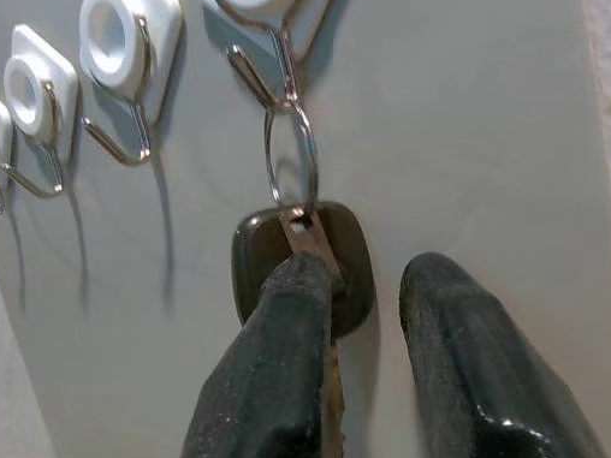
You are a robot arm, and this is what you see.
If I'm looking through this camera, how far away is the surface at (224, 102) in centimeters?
14.4 cm
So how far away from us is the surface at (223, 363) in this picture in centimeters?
7.0 cm
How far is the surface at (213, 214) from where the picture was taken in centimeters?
15.7 cm
